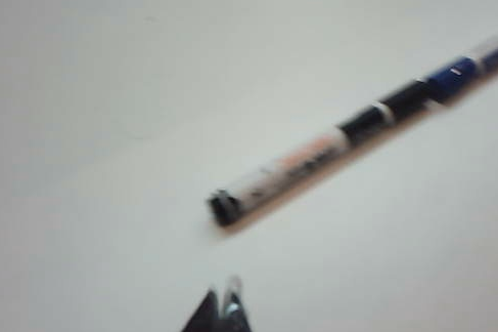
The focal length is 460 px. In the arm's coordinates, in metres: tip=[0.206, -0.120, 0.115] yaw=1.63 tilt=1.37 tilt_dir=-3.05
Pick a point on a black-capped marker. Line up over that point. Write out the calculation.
Black-capped marker: at (324, 153)
Where the gripper would land: below the image
Error right in the image: about 0.027 m
Error up in the image: about 0.124 m
Image right, in the arm's axes = (cos(yaw), sin(yaw)) = (cos(1.63), sin(1.63)) = (-0.059, 0.998)
Image up, in the arm's axes = (-sin(yaw), cos(yaw)) = (-0.998, -0.059)
Move = error right * image right + error up * image up = 0.027 * (-0.059, 0.998) + 0.124 * (-0.998, -0.059) = (-0.125, 0.020) m
Goal = tip + move = (0.206, -0.120) + (-0.125, 0.020) = (0.081, -0.100) m
Distance to move = sqrt((-0.125)^2 + 0.020^2) = 0.127 m
Lined up to begin with (within 0.02 m)? 0.127 >= 0.02, so no
